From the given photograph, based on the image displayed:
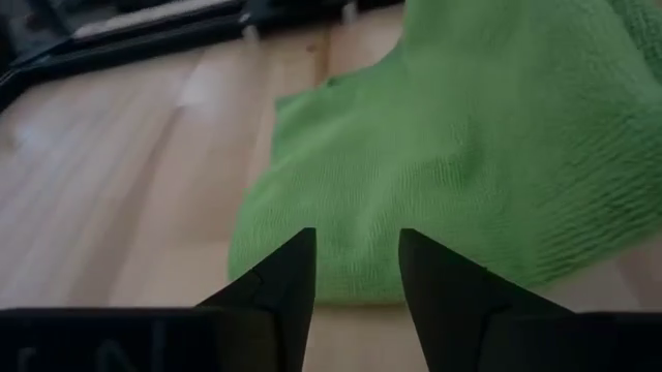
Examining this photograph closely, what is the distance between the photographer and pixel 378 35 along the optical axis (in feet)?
1.05

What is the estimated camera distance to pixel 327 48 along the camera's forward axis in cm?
32.4

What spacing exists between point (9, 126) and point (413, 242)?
471 mm

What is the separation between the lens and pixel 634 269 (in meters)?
0.14

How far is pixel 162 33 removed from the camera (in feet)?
1.31

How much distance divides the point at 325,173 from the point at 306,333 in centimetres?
11.1

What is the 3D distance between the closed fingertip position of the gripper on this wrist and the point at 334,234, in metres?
0.05

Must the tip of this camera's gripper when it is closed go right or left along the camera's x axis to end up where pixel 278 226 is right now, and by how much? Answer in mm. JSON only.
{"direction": "left", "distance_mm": 38}

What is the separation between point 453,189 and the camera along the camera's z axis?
0.16 metres

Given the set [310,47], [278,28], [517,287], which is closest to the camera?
[517,287]

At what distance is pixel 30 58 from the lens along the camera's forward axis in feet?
1.43

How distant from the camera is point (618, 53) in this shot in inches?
4.04

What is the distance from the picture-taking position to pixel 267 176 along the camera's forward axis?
20.2 centimetres

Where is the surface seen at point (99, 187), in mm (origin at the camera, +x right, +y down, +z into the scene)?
(-181, -1, 256)

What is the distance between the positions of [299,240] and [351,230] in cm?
7.0

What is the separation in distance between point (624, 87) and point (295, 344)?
121 millimetres

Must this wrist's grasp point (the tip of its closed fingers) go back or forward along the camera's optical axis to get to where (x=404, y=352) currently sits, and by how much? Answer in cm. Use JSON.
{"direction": "forward", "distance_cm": 2.8}

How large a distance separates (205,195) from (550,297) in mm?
201

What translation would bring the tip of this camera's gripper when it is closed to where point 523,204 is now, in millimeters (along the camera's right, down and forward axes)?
(64, -13, 21)

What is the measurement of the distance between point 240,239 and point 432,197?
0.10 meters

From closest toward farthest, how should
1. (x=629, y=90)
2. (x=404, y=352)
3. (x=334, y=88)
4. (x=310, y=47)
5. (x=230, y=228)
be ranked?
(x=629, y=90), (x=404, y=352), (x=230, y=228), (x=334, y=88), (x=310, y=47)

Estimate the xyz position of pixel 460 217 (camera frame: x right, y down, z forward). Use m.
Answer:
(0.056, 0.012, 0.147)

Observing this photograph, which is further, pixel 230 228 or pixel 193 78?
pixel 193 78

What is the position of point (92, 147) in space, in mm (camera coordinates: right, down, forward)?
(-217, -38, 298)

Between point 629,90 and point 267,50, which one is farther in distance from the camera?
point 267,50

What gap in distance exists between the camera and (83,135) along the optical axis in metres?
0.32
